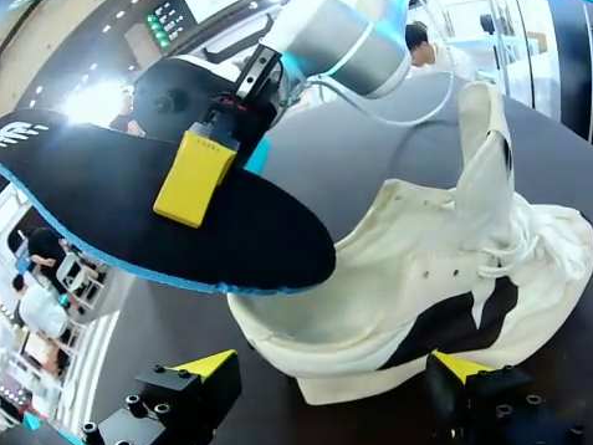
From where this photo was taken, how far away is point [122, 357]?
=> 13.5 inches.
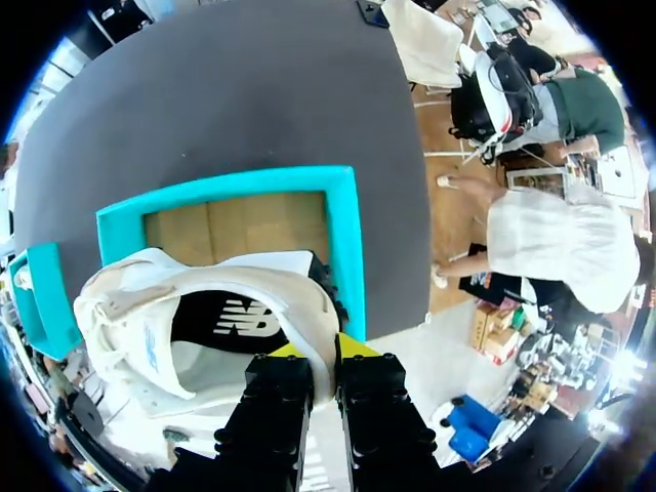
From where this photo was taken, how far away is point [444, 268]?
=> 47.9 inches.
